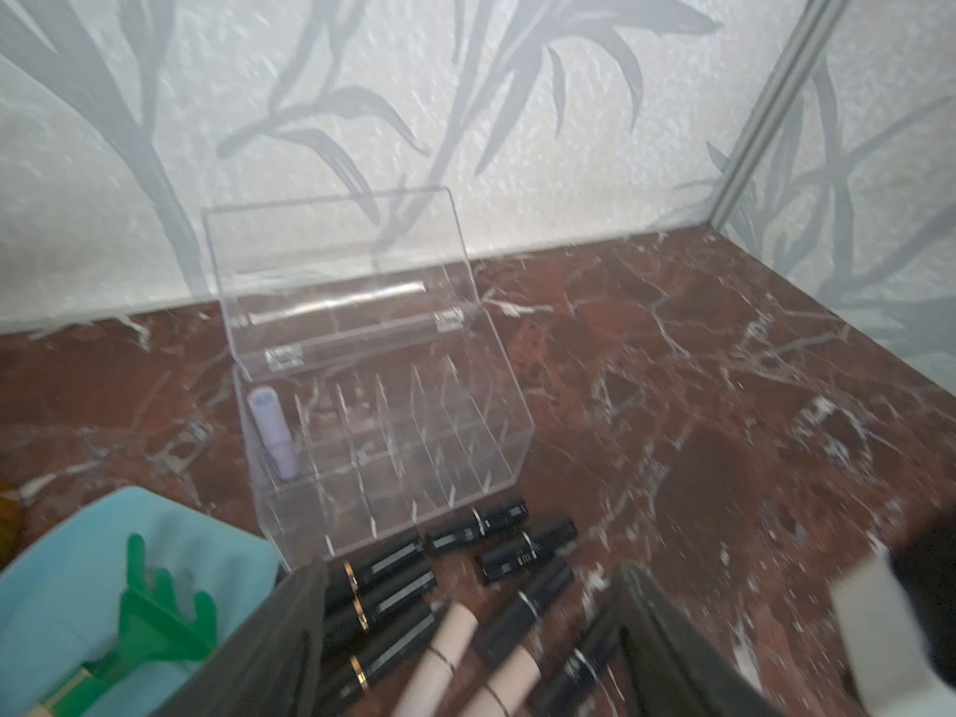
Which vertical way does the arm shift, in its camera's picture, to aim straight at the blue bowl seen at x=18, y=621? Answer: down
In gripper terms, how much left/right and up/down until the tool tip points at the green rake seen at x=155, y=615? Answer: 179 mm to the left, then 141 mm down
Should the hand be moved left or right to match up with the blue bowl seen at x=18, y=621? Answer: left
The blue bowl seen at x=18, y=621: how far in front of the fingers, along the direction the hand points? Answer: 78 mm
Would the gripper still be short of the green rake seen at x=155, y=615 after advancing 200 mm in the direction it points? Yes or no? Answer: no
